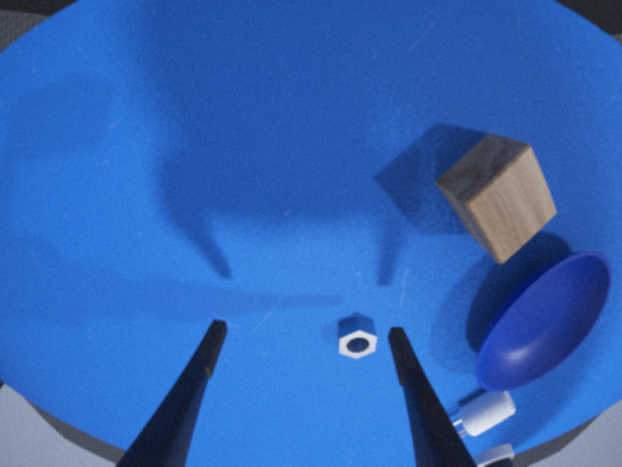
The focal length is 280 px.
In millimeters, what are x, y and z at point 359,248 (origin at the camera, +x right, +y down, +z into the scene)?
(22, 7, 127)

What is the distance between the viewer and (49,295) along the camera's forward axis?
15.4 centimetres

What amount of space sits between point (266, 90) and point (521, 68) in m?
0.114

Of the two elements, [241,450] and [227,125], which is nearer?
[227,125]

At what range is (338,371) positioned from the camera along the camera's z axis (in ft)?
0.541

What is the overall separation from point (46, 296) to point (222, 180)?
19.6 cm

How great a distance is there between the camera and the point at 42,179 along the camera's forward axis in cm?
11.4

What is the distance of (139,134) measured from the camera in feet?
0.349

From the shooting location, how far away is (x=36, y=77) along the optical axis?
0.289 feet

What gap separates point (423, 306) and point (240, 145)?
12.1 centimetres

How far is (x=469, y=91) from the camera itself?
0.095 m

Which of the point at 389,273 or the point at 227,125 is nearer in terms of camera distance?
the point at 227,125

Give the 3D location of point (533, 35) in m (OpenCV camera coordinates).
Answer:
(0.103, -0.091, 0.080)

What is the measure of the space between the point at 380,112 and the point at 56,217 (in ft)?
0.619

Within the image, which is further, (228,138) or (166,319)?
(166,319)

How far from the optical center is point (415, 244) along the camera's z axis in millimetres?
126

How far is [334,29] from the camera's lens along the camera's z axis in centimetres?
8.8
